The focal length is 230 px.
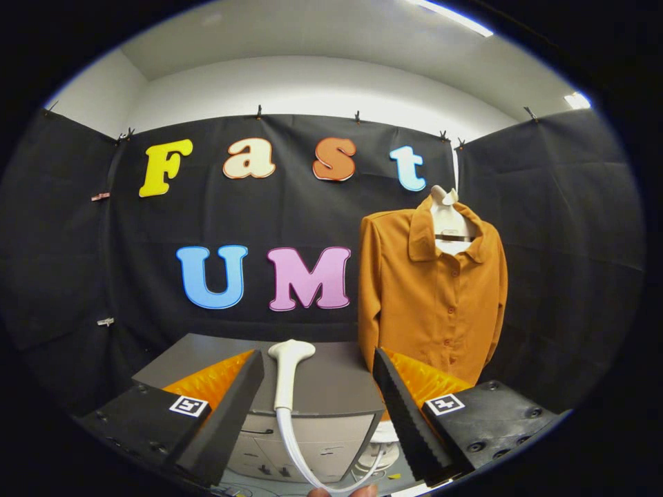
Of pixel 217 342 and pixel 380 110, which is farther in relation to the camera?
pixel 380 110

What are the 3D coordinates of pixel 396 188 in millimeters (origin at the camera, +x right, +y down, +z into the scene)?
(330, -350, 1073)

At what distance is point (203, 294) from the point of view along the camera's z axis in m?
0.847

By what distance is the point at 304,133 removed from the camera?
954 millimetres

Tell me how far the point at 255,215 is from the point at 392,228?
64.1cm

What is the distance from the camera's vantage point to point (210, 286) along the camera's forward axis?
0.857m

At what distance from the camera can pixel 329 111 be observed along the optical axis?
3.267ft

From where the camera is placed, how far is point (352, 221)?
1.018 m

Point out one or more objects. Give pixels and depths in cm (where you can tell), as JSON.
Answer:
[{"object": "white hanger", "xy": [452, 224]}, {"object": "orange button-up shirt", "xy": [433, 290], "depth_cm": 46.1}]

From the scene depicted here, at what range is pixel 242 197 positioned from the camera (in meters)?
0.894

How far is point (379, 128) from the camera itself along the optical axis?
41.34 inches

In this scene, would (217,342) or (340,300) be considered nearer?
(217,342)

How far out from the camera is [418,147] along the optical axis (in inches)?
43.53

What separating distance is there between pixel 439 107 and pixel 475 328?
1.614 meters

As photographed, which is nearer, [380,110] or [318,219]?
[318,219]

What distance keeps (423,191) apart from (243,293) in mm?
1059

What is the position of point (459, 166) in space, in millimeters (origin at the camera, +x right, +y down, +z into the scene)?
(817, -607, 1182)

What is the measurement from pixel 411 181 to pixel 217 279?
1.083 meters
